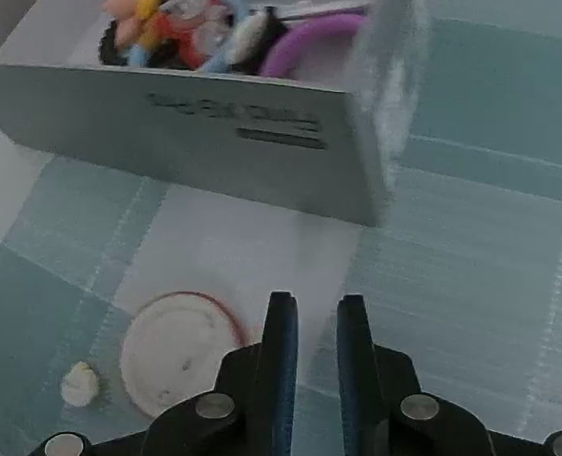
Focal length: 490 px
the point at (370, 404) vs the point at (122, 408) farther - The point at (122, 408).
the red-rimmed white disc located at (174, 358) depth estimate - 145 mm.
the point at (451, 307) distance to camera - 131 mm.
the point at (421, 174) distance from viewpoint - 152 mm.
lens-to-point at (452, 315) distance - 130 mm.
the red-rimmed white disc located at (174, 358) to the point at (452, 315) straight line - 83 mm.
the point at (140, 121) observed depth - 139 mm.
